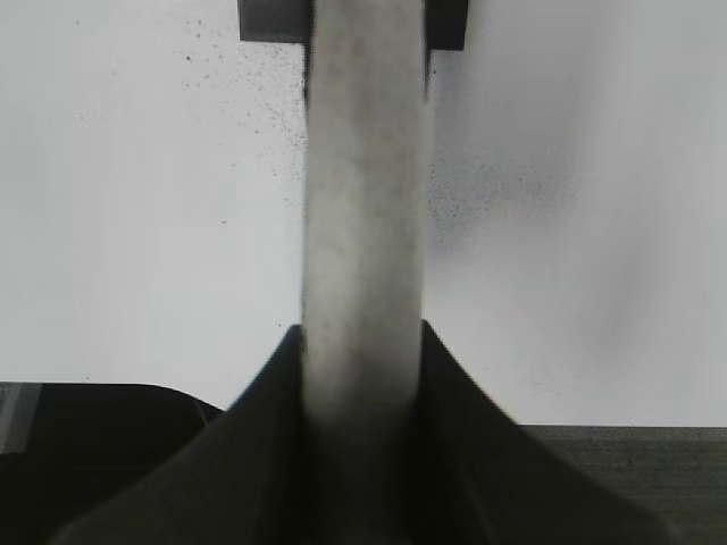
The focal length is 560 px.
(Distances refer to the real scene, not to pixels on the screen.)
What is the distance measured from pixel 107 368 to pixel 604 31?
25.5cm

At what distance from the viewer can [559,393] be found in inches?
11.23

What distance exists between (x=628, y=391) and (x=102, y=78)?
0.910 feet

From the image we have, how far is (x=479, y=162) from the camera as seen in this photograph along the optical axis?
0.726ft

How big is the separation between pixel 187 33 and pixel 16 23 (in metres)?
0.057

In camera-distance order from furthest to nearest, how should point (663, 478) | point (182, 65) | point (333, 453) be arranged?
point (663, 478), point (182, 65), point (333, 453)

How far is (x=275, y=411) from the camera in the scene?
8.5 centimetres

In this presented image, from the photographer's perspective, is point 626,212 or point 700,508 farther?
point 700,508

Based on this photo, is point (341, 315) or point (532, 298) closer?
point (341, 315)

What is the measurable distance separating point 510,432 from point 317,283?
38mm

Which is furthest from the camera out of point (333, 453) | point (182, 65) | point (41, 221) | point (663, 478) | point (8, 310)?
point (663, 478)

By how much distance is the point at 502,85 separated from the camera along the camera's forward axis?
207 millimetres

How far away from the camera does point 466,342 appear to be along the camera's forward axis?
26.6cm

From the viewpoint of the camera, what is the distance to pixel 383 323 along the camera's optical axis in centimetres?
9.1

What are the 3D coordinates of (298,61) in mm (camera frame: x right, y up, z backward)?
(-24, 68, -200)

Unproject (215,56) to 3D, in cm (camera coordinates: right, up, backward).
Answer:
(-5.3, 6.9, -19.8)

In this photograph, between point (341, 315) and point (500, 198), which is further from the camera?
point (500, 198)

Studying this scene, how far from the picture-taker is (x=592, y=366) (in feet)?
0.908

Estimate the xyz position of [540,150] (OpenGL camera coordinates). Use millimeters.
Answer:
(68, 40, -220)

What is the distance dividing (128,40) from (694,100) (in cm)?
20.7

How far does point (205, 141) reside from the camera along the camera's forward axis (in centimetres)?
21.3

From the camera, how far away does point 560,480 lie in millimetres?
66

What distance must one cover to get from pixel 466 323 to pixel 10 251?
19.9 cm
